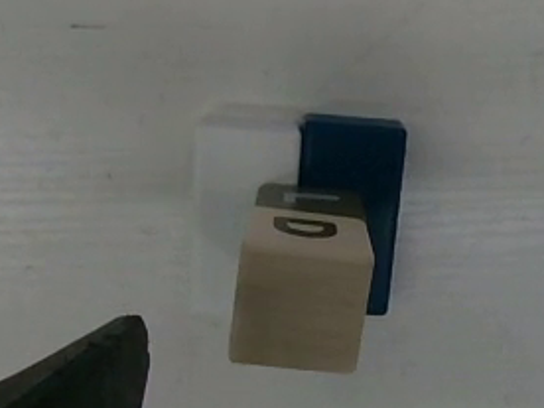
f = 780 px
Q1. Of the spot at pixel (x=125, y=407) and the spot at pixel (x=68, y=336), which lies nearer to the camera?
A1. the spot at pixel (x=125, y=407)

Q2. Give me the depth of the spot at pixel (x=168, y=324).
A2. 25.2 cm

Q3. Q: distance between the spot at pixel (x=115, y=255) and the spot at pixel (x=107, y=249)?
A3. 0.3 cm

